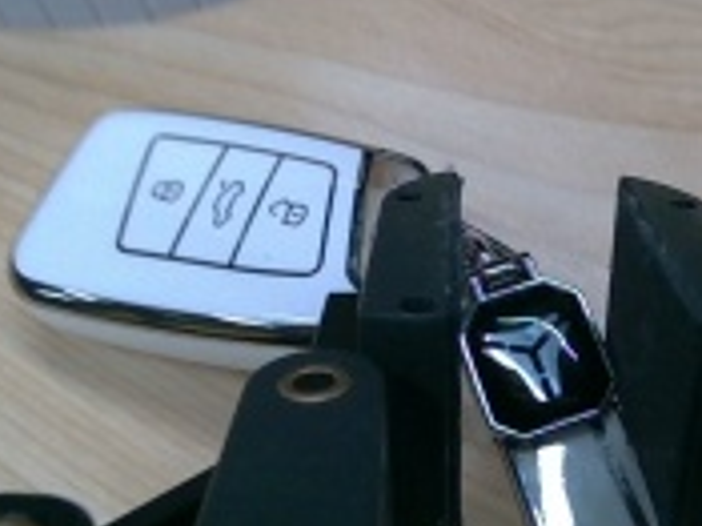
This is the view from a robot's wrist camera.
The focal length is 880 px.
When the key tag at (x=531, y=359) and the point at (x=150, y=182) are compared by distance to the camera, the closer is the key tag at (x=531, y=359).
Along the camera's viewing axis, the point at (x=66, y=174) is 14.8 cm out.
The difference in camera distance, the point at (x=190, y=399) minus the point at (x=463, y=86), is -2.2 cm.
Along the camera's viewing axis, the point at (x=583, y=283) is 14.0 cm out.
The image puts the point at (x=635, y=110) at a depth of 15.9 cm.
